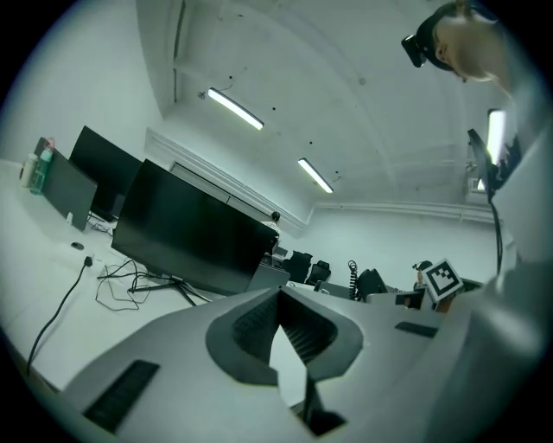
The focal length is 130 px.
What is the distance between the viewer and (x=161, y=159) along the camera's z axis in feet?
8.135

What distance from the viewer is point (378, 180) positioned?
8.661 ft

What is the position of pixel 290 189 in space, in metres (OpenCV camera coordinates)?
(0.449, -1.051, 4.231)

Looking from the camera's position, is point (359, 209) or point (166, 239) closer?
point (166, 239)

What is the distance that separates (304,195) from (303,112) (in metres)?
2.784

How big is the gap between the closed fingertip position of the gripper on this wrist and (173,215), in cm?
47.7

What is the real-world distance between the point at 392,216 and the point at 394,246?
0.729 meters

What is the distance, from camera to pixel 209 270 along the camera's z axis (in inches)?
18.94

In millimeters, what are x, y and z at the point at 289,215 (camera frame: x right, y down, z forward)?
(392, -204, 3994)

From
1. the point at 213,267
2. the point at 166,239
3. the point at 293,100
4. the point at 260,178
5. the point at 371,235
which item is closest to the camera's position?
the point at 166,239

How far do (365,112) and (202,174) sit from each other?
383.2 cm

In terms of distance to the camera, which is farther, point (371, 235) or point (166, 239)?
point (371, 235)

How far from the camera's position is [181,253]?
1.389ft

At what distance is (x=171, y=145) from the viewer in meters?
2.310

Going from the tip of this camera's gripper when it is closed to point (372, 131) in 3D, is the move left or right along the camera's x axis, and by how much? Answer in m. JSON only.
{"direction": "right", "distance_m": 1.666}

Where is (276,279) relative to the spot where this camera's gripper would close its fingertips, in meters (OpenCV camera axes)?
(-0.010, 0.308, 0.671)

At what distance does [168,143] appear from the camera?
2243 mm

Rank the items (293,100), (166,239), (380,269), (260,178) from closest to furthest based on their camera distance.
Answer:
(166,239) → (293,100) → (380,269) → (260,178)

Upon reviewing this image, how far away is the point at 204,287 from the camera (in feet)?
1.902

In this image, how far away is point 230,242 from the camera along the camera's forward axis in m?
0.502

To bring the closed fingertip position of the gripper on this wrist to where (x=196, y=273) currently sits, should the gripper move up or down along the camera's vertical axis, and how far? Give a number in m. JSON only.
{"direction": "down", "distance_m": 0.159}

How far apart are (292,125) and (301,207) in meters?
2.685

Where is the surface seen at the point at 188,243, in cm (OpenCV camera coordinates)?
(-33.0, 8.2, 43.0)

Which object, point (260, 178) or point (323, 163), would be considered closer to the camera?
point (323, 163)

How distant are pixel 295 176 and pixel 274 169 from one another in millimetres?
794

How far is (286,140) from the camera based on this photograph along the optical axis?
2.872m

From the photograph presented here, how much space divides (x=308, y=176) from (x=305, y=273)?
2956mm
